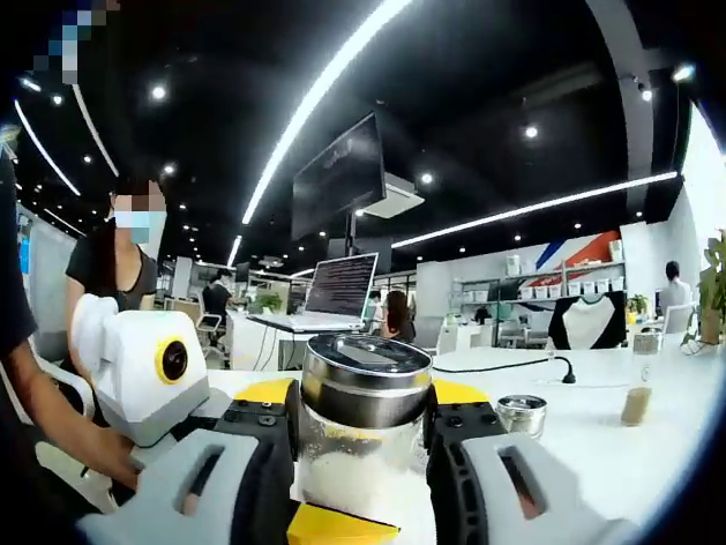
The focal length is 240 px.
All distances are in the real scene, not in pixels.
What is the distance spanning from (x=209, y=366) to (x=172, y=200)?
375.6 cm

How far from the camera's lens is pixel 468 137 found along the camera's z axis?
246.5cm

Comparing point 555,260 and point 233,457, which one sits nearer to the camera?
point 233,457

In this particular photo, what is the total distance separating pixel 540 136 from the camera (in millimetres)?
2032

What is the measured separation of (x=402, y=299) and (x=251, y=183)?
313.0 cm

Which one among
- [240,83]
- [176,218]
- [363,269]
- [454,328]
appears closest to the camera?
[363,269]

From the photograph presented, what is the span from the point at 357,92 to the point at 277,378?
102.97 inches

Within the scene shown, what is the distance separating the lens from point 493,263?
16.604ft

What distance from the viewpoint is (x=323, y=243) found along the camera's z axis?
5.43m

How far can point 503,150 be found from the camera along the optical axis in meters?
2.50

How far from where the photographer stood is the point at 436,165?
309.8cm

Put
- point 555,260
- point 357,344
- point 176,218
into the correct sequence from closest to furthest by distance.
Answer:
point 357,344 → point 555,260 → point 176,218

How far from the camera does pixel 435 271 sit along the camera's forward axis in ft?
19.13

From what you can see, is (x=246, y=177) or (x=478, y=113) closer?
(x=478, y=113)

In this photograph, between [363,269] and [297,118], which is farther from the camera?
[297,118]

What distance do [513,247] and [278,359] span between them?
5.25 m

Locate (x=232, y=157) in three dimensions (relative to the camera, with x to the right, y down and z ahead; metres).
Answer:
(-1.913, -1.689, 2.925)

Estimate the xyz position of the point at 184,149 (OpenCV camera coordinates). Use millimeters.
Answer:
(-2678, -1844, 2570)

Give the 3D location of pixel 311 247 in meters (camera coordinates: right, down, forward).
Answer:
(-1.217, -0.582, 5.616)

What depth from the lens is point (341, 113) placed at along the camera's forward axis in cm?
233.1

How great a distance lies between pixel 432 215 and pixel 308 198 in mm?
3908

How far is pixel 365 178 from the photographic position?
727mm

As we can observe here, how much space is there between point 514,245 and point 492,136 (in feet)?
10.67
